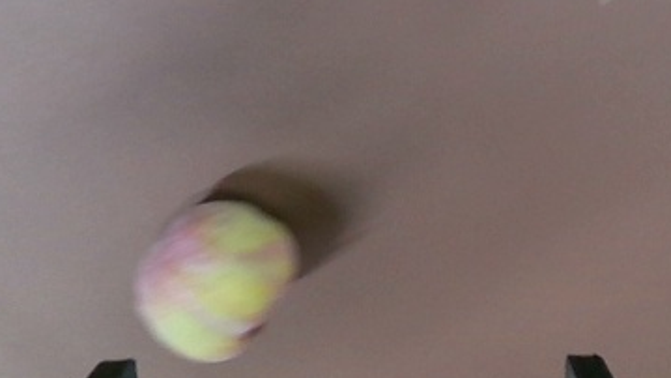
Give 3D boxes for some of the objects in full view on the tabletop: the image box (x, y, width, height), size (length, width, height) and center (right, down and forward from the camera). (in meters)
yellow and pink ball: [135, 200, 166, 163], [0.065, 0.061, 0.071], [-0.056, 0.033, 0.373] m

